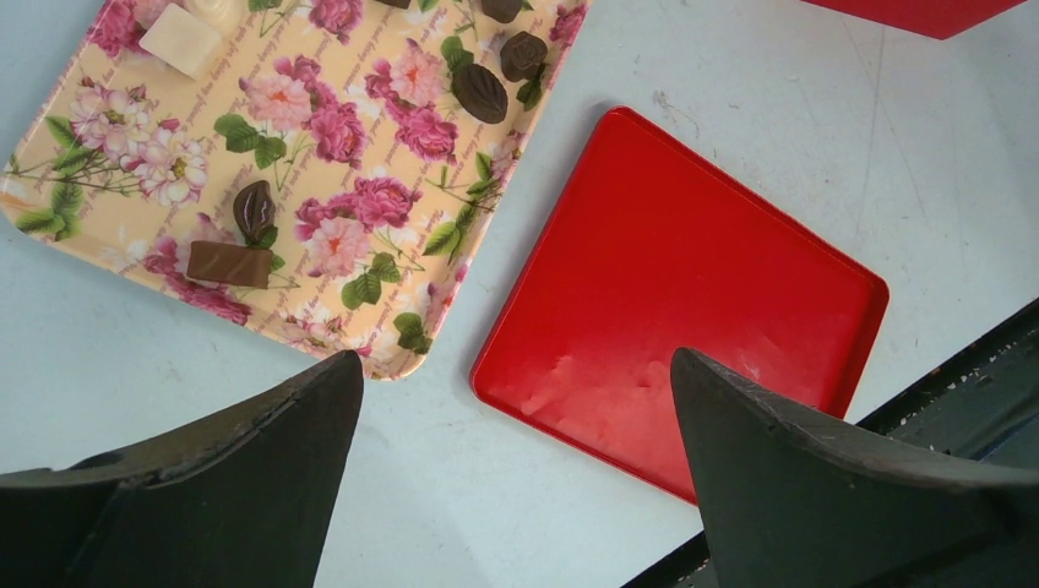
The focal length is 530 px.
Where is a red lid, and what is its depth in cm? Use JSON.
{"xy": [686, 319], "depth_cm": 34.3}
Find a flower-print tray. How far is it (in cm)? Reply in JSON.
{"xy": [306, 161], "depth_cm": 28.5}
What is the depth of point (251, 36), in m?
0.280
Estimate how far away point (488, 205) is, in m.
0.302
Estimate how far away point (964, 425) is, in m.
0.399
